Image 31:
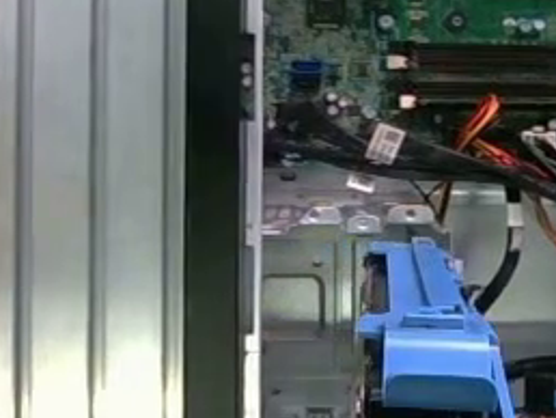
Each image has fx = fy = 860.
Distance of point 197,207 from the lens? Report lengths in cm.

30.5

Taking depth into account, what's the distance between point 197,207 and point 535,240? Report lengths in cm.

24.6

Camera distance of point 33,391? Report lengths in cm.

48.9

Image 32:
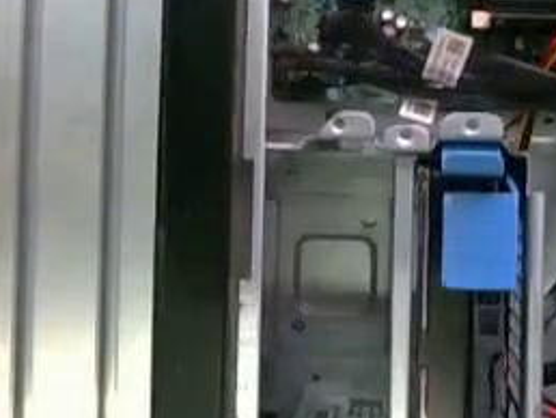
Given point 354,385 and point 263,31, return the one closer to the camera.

point 263,31

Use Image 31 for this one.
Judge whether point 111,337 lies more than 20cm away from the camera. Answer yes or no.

Yes.

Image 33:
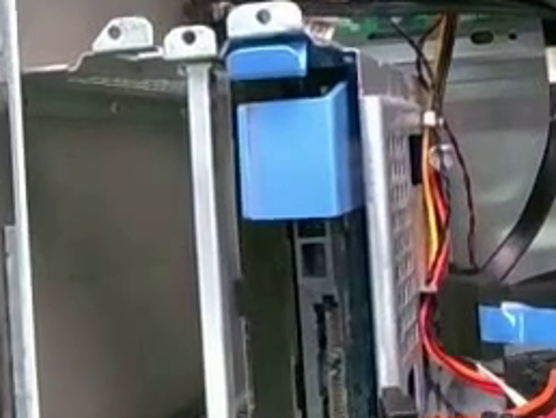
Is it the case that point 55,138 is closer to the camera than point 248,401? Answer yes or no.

No.

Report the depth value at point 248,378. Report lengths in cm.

20.1

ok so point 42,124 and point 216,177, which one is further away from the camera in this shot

point 42,124

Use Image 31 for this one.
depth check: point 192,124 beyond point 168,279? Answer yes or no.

No.

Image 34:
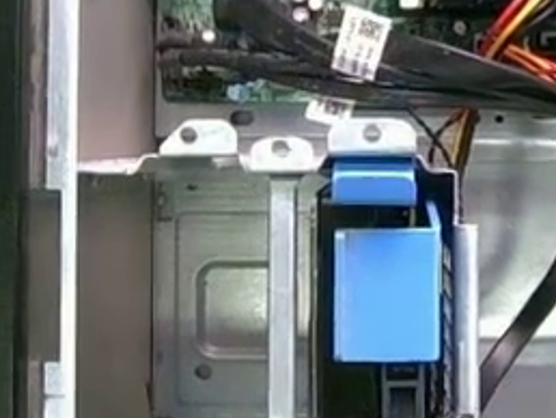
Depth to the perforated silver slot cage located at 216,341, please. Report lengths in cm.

33.0

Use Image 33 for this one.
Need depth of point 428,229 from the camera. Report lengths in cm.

26.3

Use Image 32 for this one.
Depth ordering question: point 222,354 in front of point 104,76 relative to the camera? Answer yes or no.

Yes.

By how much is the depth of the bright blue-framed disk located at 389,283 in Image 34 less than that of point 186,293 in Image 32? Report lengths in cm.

5.6

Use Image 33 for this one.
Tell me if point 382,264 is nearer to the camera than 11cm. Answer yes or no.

No.

